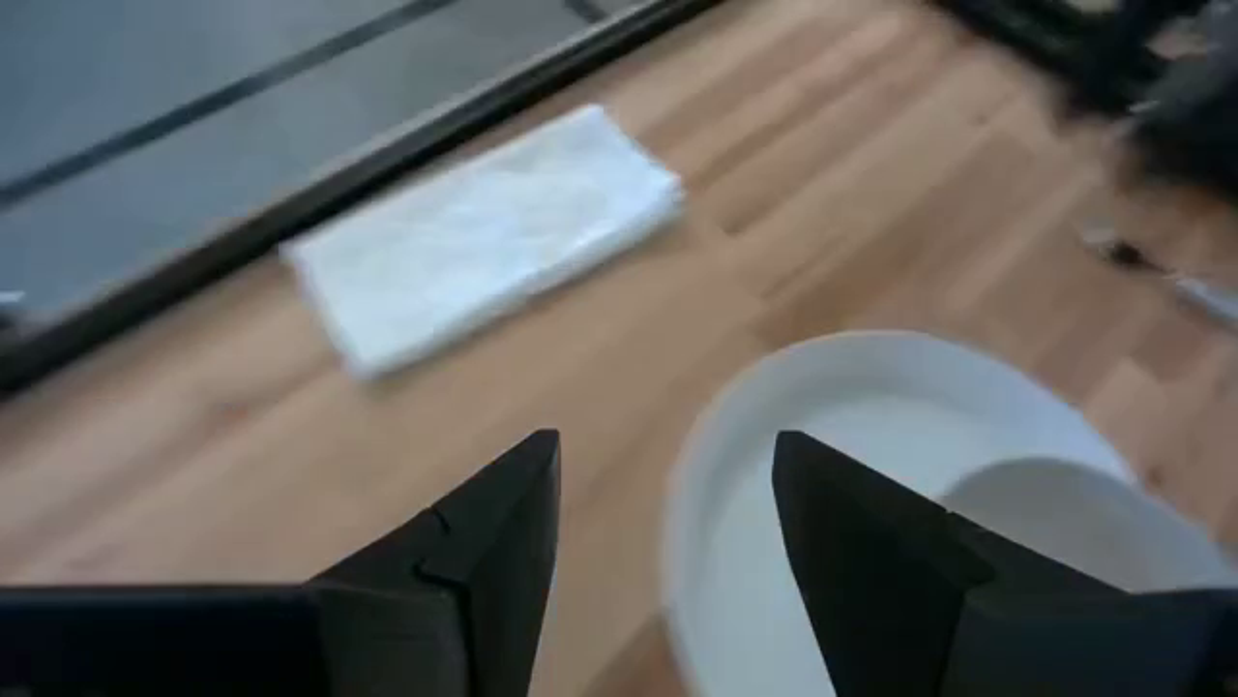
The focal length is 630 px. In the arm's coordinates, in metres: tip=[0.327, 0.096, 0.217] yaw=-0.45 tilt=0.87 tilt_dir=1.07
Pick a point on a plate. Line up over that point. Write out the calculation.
Plate: at (910, 399)
Going straight down, the gripper lands at: (620, 625)
Offset right in the picture ~ 0.174 m
Offset up in the picture ~ 0.125 m
Picture right, in the arm's axes = (cos(yaw), sin(yaw)) = (cos(-0.45), sin(-0.45)) = (0.900, -0.435)
Picture up, in the arm's axes = (-sin(yaw), cos(yaw)) = (0.435, 0.900)
Move = offset right * picture right + offset up * picture up = 0.174 * (0.900, -0.435) + 0.125 * (0.435, 0.900) = (0.211, 0.037) m
New position = tip + move = (0.327, 0.096) + (0.211, 0.037) = (0.538, 0.133) m
Length of the move = sqrt(0.211**2 + 0.037**2) = 0.214 m
Already lined up (within 0.02 m)? 0.214 >= 0.02, so no
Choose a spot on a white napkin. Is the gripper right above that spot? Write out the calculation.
White napkin: at (436, 258)
Going straight down, the gripper lands at: (620, 625)
Offset right in the picture ~ -0.118 m
Offset up in the picture ~ 0.213 m
Picture right, in the arm's axes = (cos(yaw), sin(yaw)) = (cos(-0.45), sin(-0.45)) = (0.900, -0.435)
Picture up, in the arm's axes = (-sin(yaw), cos(yaw)) = (0.435, 0.900)
Move = offset right * picture right + offset up * picture up = -0.118 * (0.900, -0.435) + 0.213 * (0.435, 0.900) = (-0.014, 0.243) m
New position = tip + move = (0.327, 0.096) + (-0.014, 0.243) = (0.313, 0.339) m
Length of the move = sqrt((-0.014)**2 + 0.243**2) = 0.243 m
Lined up (within 0.02 m)? 0.243 >= 0.02, so no
